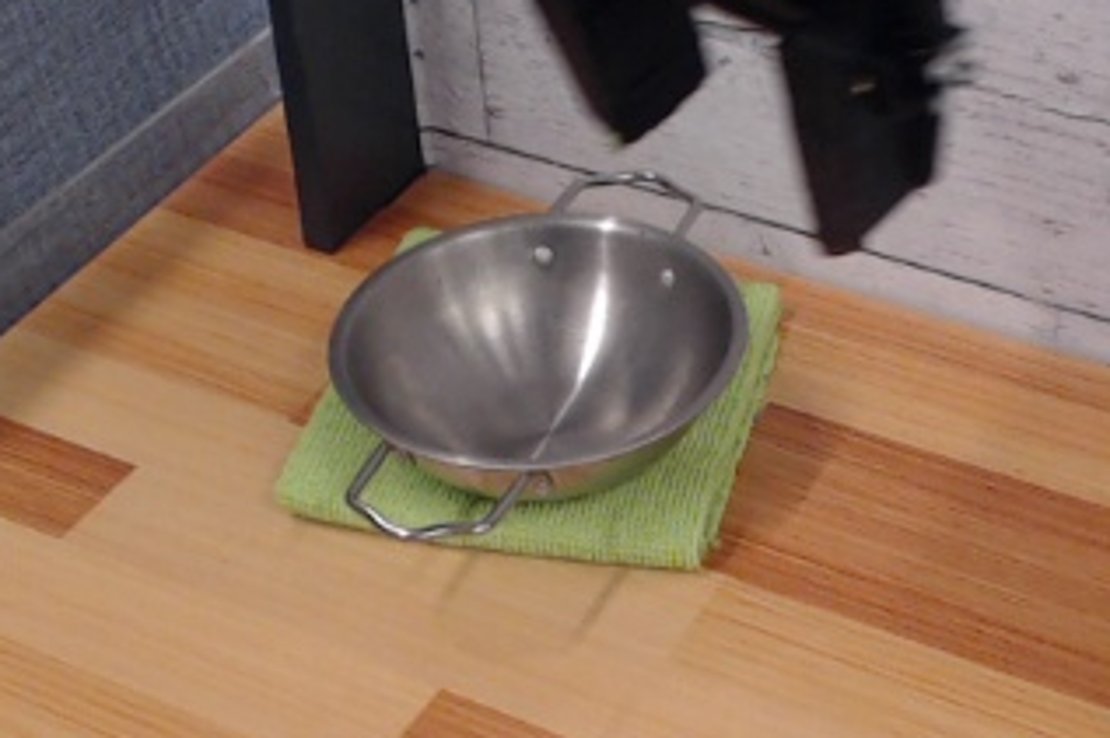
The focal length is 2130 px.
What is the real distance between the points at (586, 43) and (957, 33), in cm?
8.1
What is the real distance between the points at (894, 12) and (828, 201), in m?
0.04
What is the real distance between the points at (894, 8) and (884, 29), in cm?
0.6
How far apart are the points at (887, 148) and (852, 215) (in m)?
0.01
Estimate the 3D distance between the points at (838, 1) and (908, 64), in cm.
1.5
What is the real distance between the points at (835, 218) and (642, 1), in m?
0.06
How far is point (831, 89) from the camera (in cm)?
34.0
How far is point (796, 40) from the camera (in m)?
0.34
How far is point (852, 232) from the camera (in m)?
0.37
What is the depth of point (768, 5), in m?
0.35
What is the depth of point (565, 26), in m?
0.39
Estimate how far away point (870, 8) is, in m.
0.33
